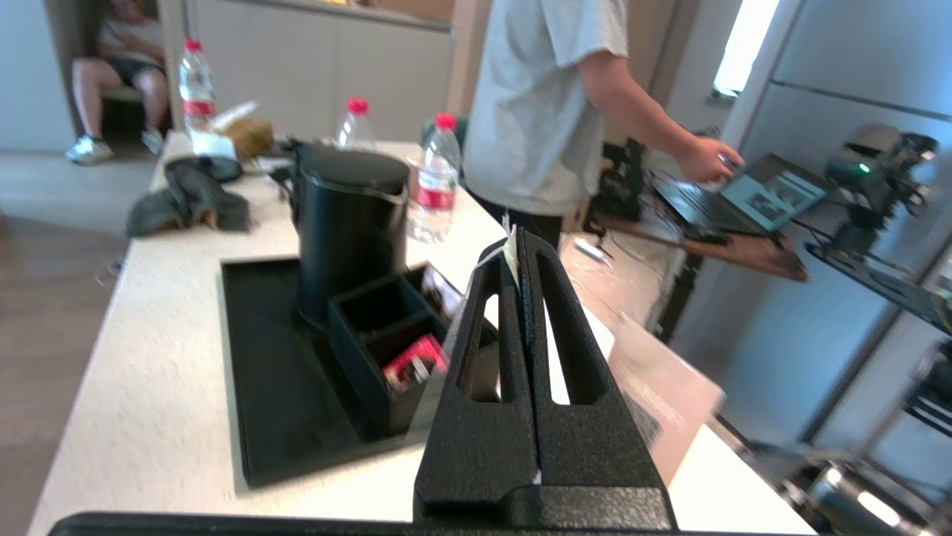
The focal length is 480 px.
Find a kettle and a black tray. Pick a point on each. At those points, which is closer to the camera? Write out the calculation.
Kettle: at (348, 199), depth ≈ 49.9 cm
Black tray: at (309, 432), depth ≈ 43.9 cm
Comparison: 43.9 < 49.9
Closer to the camera: black tray
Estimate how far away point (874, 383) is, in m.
1.251
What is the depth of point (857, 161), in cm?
88.2
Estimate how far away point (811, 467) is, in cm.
111.6
